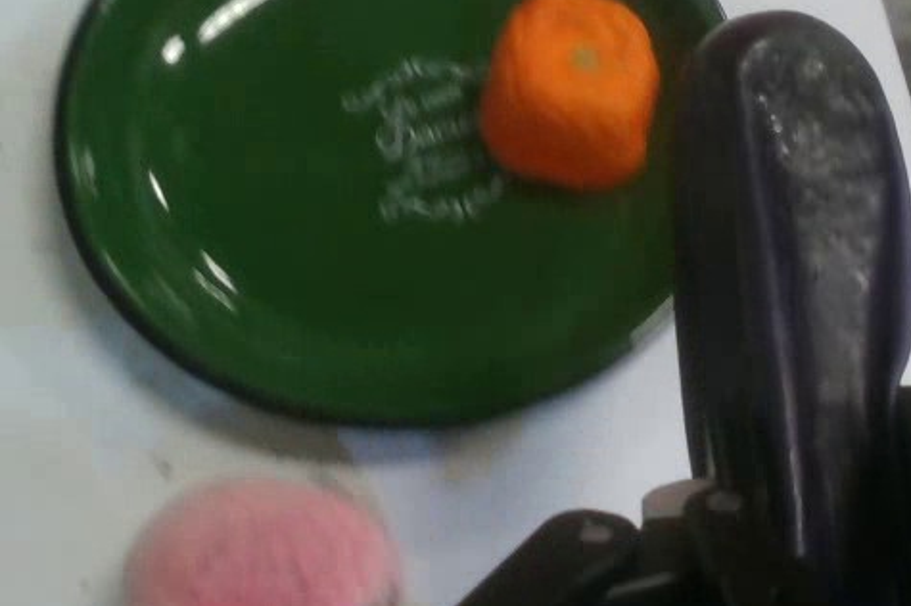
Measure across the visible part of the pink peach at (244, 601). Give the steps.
True span ≈ 7.0 cm
Edge pixels: (119, 601), (397, 601)
Span in the image = 397 − 119 = 278 px
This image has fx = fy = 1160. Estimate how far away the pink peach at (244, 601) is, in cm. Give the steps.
Distance = focal length × true span ÷ span in the image = 1160 × 7.0 ÷ 278 = 29.2 cm
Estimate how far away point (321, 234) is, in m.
0.381
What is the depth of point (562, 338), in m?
0.372
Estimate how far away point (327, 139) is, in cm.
39.4
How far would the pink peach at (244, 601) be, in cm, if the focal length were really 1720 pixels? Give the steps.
Distance = focal length × true span ÷ span in the image = 1720 × 7.0 ÷ 278 = 43.3 cm
